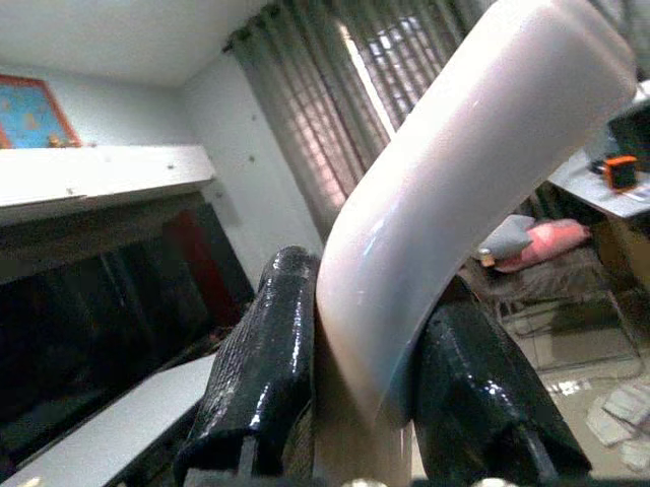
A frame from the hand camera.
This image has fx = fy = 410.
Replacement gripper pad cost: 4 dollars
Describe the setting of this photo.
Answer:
It is an indoor room with pale walls and furniture.
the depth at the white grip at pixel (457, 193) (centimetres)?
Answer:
6.4 cm
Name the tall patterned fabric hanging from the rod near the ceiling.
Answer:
A curtain
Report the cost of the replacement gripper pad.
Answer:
The replacement gripper pad costs 4 dollars.
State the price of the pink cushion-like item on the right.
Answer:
Can't tell from the photo
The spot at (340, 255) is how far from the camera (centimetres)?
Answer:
7.3 cm
